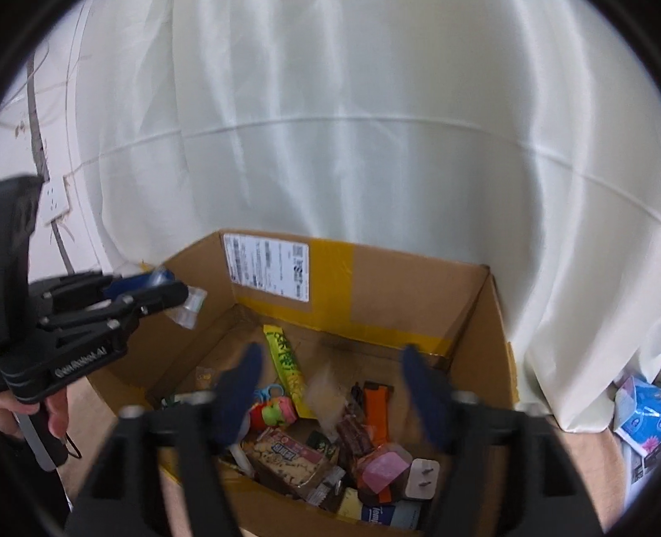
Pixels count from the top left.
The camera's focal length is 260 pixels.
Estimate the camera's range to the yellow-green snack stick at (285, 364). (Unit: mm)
302 millimetres

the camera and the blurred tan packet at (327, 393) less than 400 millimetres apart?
Yes

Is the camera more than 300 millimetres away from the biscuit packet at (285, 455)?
No

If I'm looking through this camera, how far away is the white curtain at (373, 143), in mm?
229 millimetres

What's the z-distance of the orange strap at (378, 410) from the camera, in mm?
240 millimetres

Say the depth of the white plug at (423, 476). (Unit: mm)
155 millimetres

